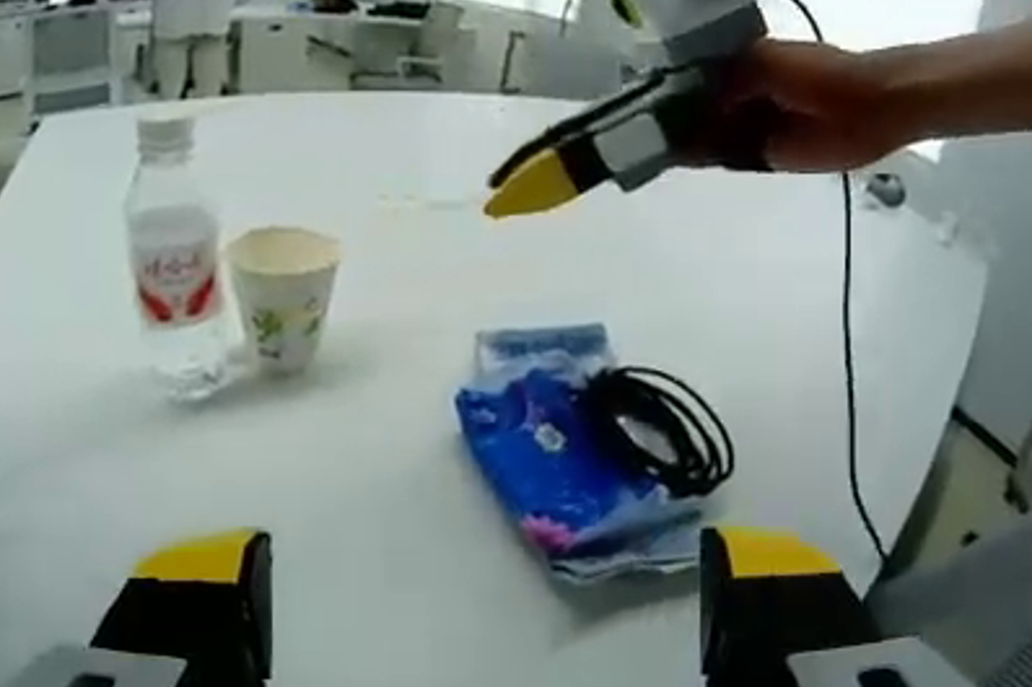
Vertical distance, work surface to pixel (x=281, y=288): 3 in
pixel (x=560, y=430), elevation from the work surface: 1 in
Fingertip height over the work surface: 6 in
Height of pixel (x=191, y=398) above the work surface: 0 in
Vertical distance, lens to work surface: 10 in
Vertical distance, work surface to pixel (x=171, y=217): 5 in
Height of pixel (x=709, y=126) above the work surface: 8 in
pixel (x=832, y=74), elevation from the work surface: 10 in
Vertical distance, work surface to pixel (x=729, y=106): 9 in
